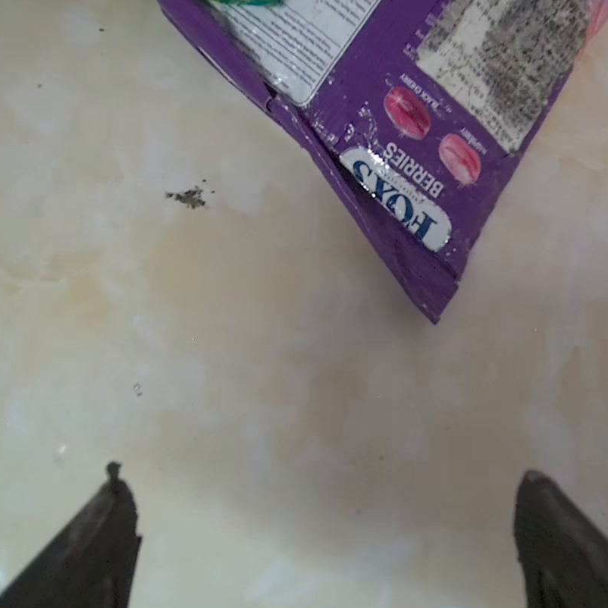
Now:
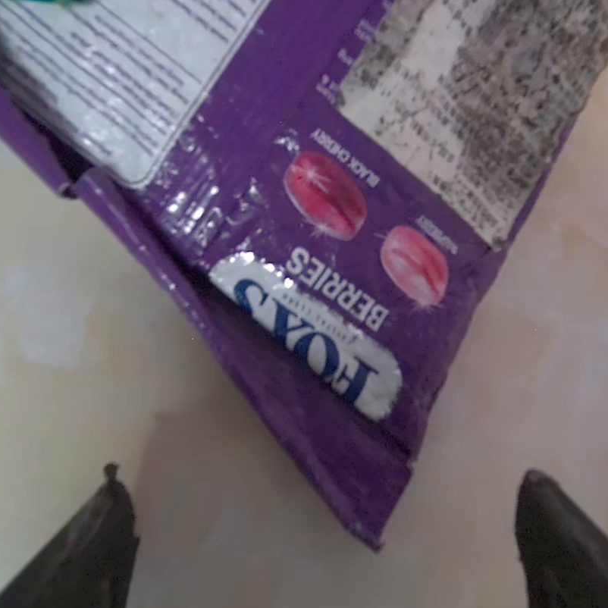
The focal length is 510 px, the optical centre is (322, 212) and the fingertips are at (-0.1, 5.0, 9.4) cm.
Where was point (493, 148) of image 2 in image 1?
[509, 93]
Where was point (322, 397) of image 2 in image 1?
[402, 234]
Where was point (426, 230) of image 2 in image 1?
[466, 137]
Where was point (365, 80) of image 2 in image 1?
[431, 47]
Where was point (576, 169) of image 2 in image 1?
[570, 119]
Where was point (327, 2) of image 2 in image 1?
[409, 4]
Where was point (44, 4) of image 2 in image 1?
[257, 7]
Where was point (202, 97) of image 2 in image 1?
[340, 55]
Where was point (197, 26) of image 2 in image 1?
[339, 17]
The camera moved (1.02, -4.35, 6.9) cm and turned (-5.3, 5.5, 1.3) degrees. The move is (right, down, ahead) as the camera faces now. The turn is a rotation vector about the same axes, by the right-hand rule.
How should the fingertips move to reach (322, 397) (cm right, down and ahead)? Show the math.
Same point in image 1: (402, 234)
Lens distortion: small
Without the rotation = (402, 234) rotated by (5.3, -5.5, -1.3) degrees = (352, 186)
Parallax in y = 186 - 397 = -211 px
Pixels from centre = 186 - 212 = -26 px
Depth = (focal length * move down - pixels from centre * move ahead) / parallax = (510 * (-4.35) - (-26) * 6.9) / (-211) = (-2218.5 - (-179.4)) / (-211) = -2039.1 / (-211) = 9.7 cm
Right of the camera ≈ 0.0 cm
Down from the camera ≈ 3.3 cm
From the fingertips = (right, down, depth) - fingertips = (0.0, 3.3, 9.7) - (-0.1, 5.0, 9.4) = (0.1, -1.7, 0.3) cm
Between the fingers? maybe
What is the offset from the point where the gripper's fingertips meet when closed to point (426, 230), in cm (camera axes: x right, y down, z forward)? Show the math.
Same point in image 1: (466, 137)
Lens distortion: small
Without the rotation = (466, 137) rotated by (5.3, -5.5, -1.3) degrees = (414, 87)
Parallax in y = 87 - 230 = -143 px
Pixels from centre = 87 - 212 = -125 px
Depth = (focal length * move down - pixels from centre * move ahead) / parallax = (510 * (-4.35) - (-125) * 6.9) / (-143) = (-2218.5 - (-862.5)) / (-143) = -1356 / (-143) = 9.5 cm
Right of the camera = (x - centre x) * depth / focal length = (426 - 322) * 9.5 / 510 = 1.9 cm
Down from the camera = (y - centre y) * depth / focal length = (230 - 212) * 9.5 / 510 = 0.3 cm
From the fingertips = (right, down, depth) - fingertips = (1.9, 0.3, 9.5) - (-0.1, 5.0, 9.4) = (2.0, -4.7, 0.1) cm
Between the fingers? no
